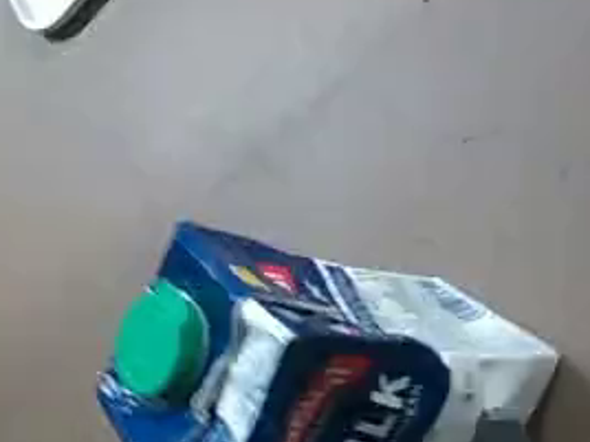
### Measured from the camera, is point (106, 27) farther than the blue-and-white milk carton at (315, 401)? Write 1 for yes and 0 for no.
1

### Depth reading at point (274, 97)?
It's about 50.2 centimetres away.

### the depth at point (441, 440)?
Depth: 30.9 centimetres.

### Point (406, 231) closer than point (263, 264)? Write 1 for yes and 0 for no.
0

### Give me the range from the camera to point (478, 113).
Around 43.0 centimetres.

### Say the depth of point (443, 155).
Its depth is about 43.6 centimetres.

### Find the distance between point (274, 97) and the blue-and-white milk carton at (315, 401).
~28.2 centimetres

